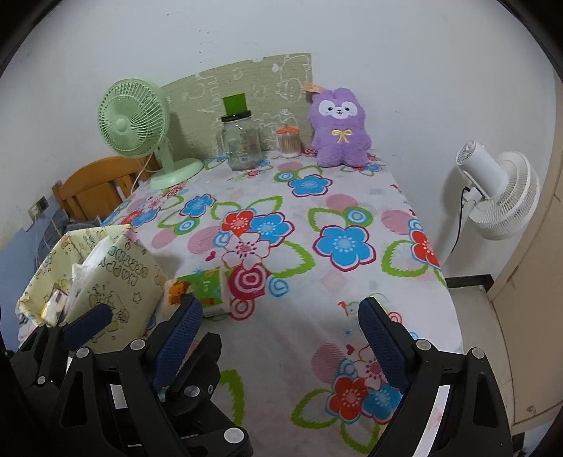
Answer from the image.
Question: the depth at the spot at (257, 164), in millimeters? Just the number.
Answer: 512

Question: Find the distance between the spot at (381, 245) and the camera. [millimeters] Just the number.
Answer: 262

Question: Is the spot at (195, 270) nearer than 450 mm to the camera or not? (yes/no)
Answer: yes

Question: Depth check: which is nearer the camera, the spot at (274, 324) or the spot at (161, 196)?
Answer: spot at (274, 324)

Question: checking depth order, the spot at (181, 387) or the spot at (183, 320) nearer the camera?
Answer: spot at (181, 387)

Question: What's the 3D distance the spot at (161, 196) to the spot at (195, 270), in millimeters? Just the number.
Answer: 322

